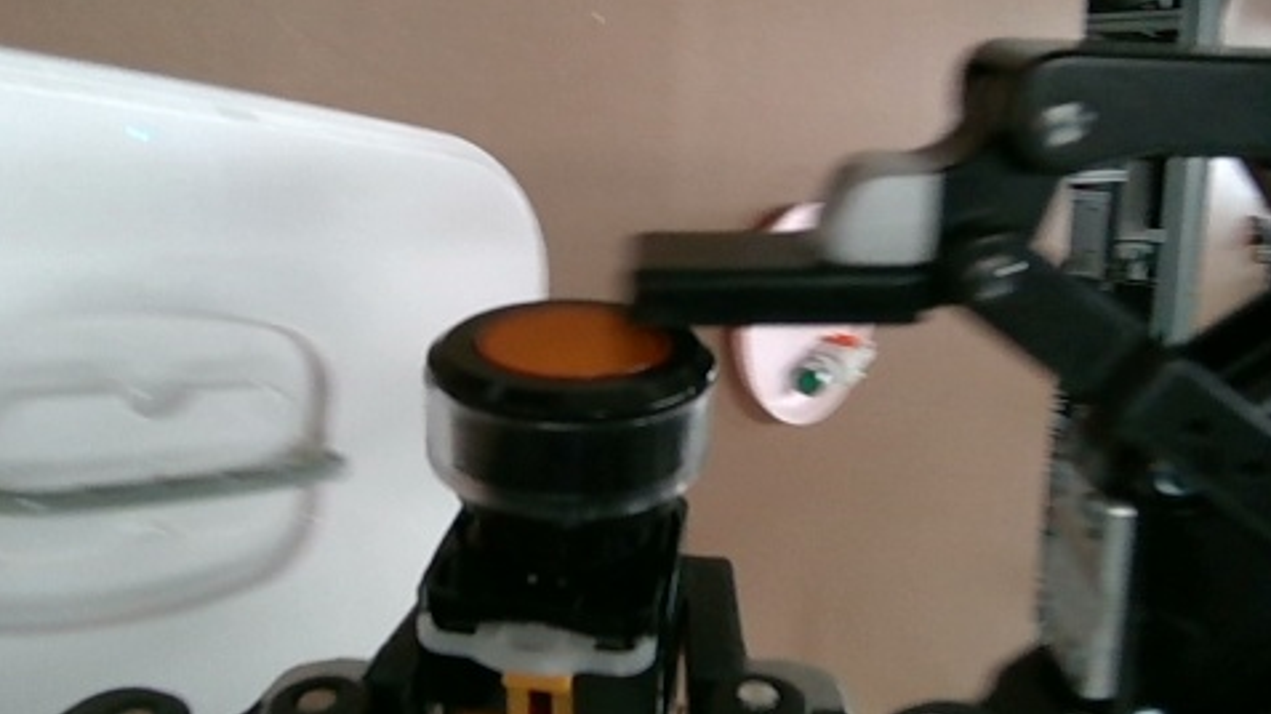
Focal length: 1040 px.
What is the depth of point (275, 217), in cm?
34.8
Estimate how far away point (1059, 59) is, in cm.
12.9
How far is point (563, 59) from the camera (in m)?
0.64
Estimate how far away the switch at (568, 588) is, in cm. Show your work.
Physical size ≈ 2.9 cm
Edge pixels: (423, 577), (678, 597)
Size in pixels = √((678 - 423)² + (597 - 577)²) = 256 px
Distance from the camera = focal length × physical size / size in pixels = 1040 × 2.9 / 256 = 11.8 cm
